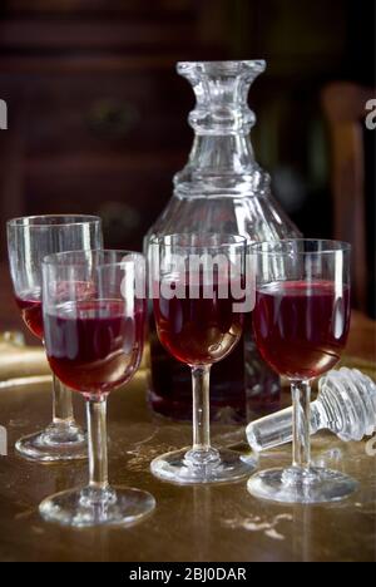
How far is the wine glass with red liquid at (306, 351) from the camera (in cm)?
90.2
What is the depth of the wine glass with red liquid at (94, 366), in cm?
86.2
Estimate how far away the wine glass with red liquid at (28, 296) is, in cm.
99.0
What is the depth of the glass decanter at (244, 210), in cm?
105.8
